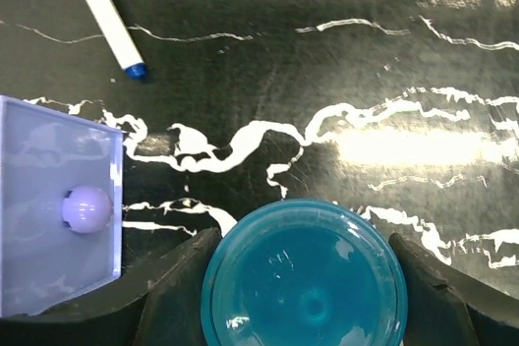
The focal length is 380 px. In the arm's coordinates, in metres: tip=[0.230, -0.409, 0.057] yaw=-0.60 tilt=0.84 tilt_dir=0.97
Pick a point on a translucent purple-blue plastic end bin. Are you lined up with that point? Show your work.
Translucent purple-blue plastic end bin: at (45, 169)
Where the gripper would land if lowered straight down: (307, 241)
Offset right in the picture ≈ -0.093 m
Offset up in the picture ≈ 0.026 m
Picture right, in the arm's axes = (cos(yaw), sin(yaw)) = (cos(-0.60), sin(-0.60)) = (0.825, -0.565)
Picture up, in the arm's axes = (-sin(yaw), cos(yaw)) = (0.565, 0.825)
Move = offset right × picture right + offset up × picture up = -0.093 × (0.825, -0.565) + 0.026 × (0.565, 0.825) = (-0.062, 0.074) m
Target = tip + move = (0.230, -0.409) + (-0.062, 0.074) = (0.168, -0.335) m
Distance to move = √((-0.062)² + 0.074²) = 0.097 m
Lined up (within 0.02 m)? 0.097 ≥ 0.02, so no
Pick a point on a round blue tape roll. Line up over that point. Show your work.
Round blue tape roll: at (303, 320)
Where the gripper would land if lowered straight down: (307, 241)
Offset right in the picture ≈ -0.001 m
Offset up in the picture ≈ -0.019 m
Picture right, in the arm's axes = (cos(yaw), sin(yaw)) = (cos(-0.60), sin(-0.60)) = (0.825, -0.565)
Picture up, in the arm's axes = (-sin(yaw), cos(yaw)) = (0.565, 0.825)
Move = offset right × picture right + offset up × picture up = -0.001 × (0.825, -0.565) + (-0.019) × (0.565, 0.825) = (-0.012, -0.015) m
Target = tip + move = (0.230, -0.409) + (-0.012, -0.015) = (0.218, -0.424) m
Distance to move = √((-0.012)² + (-0.015)²) = 0.019 m
Lined up already (within 0.02 m)? 0.019 < 0.02, so yes
